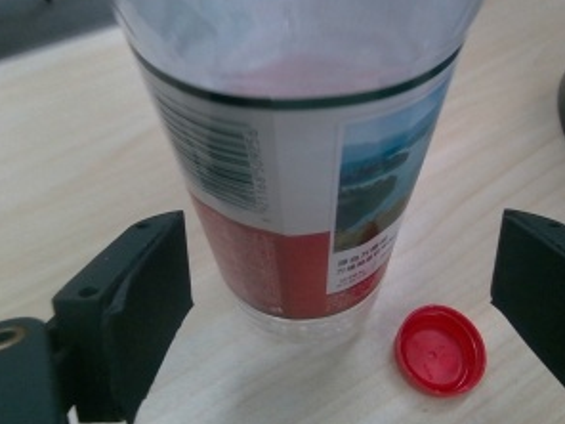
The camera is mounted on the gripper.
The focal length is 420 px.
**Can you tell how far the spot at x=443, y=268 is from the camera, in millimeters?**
Roughly 182 mm from the viewpoint.

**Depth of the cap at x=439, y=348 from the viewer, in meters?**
Close to 0.161 m.

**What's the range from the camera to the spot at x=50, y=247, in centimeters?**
Approximately 19.6 cm.

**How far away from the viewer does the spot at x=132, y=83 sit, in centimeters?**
About 25.6 cm from the camera.

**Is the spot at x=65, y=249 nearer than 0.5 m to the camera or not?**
Yep

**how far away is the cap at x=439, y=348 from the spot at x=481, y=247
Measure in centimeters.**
approx 5.5 cm

